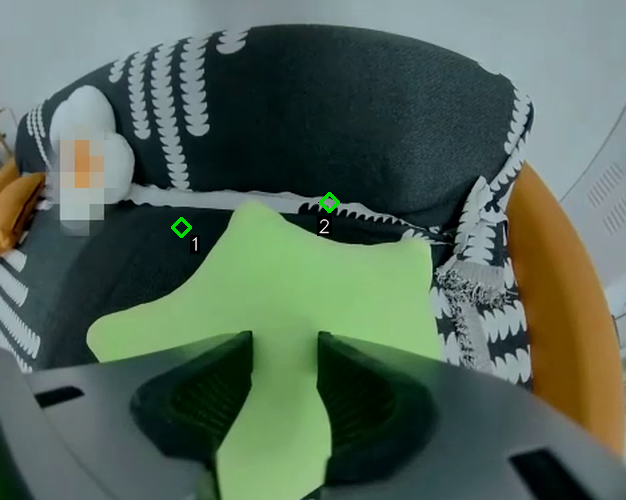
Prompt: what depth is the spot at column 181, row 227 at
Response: 0.304 meters

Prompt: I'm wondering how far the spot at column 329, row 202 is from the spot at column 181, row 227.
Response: 0.265 meters

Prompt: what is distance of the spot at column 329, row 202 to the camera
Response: 0.351 meters

